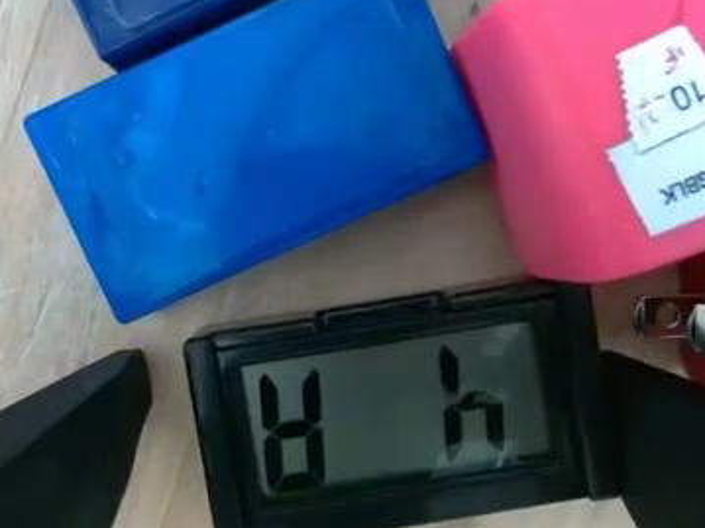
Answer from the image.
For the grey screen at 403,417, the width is 3.2 centimetres.
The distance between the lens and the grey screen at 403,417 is 9.1 centimetres.
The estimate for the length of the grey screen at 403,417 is 5.8 centimetres.
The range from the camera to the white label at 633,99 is 7.1 centimetres.
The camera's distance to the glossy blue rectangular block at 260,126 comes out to 8.8 centimetres.
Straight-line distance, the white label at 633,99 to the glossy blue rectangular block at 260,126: 4.6 centimetres.
